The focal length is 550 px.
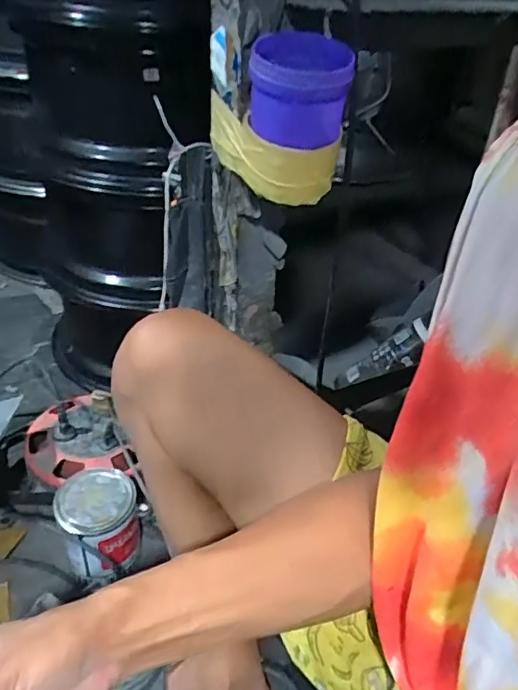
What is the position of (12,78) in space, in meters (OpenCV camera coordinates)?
(-0.461, -0.501, 1.036)

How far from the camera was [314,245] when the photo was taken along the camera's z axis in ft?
4.554

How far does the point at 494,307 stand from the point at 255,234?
31.8cm

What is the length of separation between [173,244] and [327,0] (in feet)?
0.879

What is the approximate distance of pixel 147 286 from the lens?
93.4 cm

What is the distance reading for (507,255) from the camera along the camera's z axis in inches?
10.12

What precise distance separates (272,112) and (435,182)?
127.5 cm

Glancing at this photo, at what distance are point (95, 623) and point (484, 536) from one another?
0.764 feet

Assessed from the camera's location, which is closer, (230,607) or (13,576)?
(230,607)

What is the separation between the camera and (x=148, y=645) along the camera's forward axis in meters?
0.347

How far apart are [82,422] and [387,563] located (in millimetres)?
645

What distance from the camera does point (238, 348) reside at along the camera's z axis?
0.492 metres

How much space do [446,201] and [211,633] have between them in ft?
4.878

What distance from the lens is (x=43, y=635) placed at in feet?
1.054

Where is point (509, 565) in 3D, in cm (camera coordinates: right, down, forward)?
(11.5, 10.1, 25.4)

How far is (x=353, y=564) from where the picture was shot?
15.09 inches

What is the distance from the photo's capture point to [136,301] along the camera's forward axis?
3.121 ft

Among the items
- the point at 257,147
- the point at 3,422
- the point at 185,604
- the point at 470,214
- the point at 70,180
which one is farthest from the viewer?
the point at 70,180

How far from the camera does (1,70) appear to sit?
3.446ft

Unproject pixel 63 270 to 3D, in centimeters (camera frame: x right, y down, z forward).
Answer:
(-33.5, -12.8, 94.5)

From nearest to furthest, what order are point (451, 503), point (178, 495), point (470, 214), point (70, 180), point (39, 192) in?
point (470, 214) → point (451, 503) → point (178, 495) → point (70, 180) → point (39, 192)

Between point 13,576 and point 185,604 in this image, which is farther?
point 13,576

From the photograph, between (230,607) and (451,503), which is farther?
(230,607)
